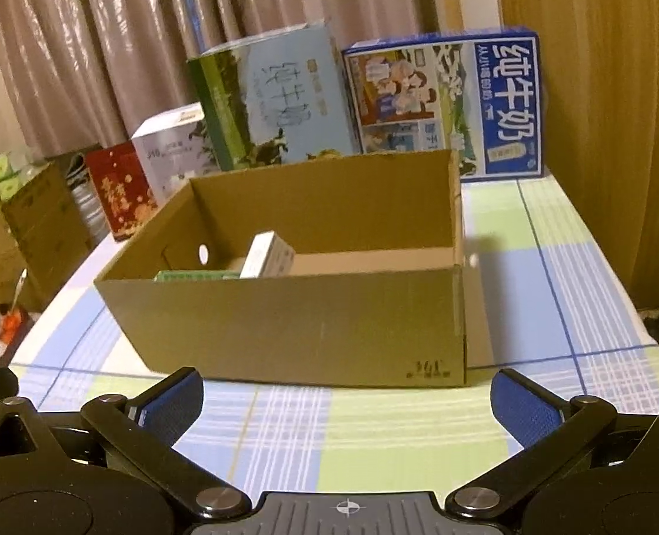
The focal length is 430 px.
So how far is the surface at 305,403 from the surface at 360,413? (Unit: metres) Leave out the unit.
0.054
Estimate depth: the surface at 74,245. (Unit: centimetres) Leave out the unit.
135.8
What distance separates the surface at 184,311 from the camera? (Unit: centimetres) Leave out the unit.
36.9
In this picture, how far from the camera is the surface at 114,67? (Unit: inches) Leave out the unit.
55.8
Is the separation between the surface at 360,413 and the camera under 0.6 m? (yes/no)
Yes
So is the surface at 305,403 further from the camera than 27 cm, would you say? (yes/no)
Yes
